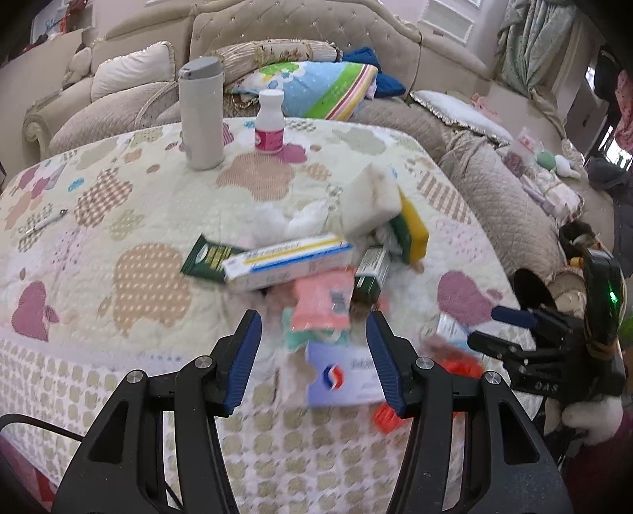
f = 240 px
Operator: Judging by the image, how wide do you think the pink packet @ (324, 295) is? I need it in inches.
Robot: approximately 1.8 inches
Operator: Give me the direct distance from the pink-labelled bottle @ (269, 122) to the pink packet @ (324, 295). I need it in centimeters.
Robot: approximately 29.1 centimeters
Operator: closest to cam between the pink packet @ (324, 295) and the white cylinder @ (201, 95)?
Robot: the pink packet
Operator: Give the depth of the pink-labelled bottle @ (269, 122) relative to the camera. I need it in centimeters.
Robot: approximately 33.9 centimeters
